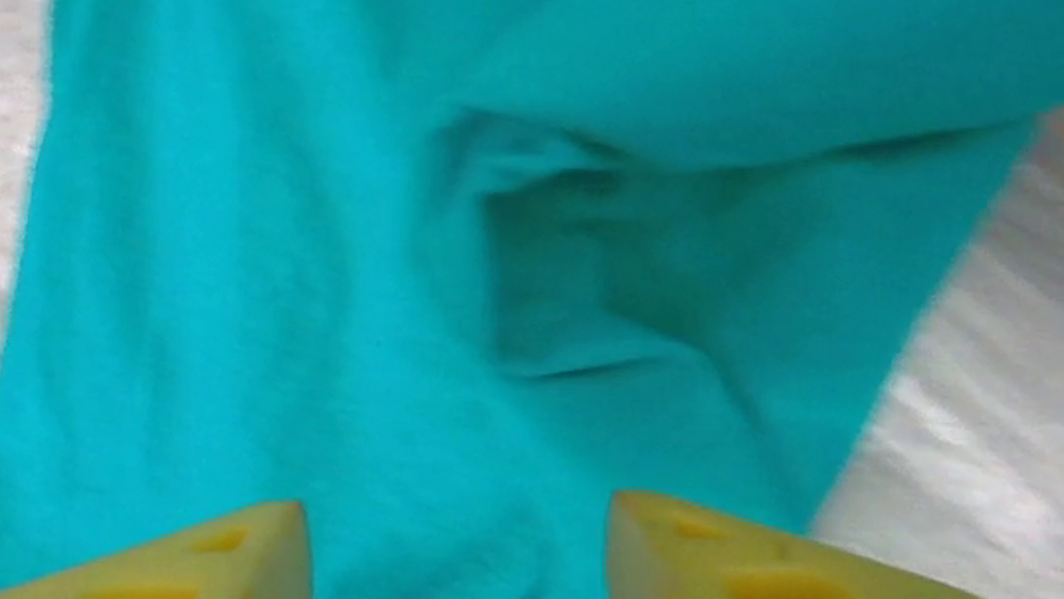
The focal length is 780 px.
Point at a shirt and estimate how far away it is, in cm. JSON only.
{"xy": [312, 161], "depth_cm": 17.6}
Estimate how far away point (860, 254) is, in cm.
14.3
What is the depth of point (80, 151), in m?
0.20
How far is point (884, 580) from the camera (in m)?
0.07
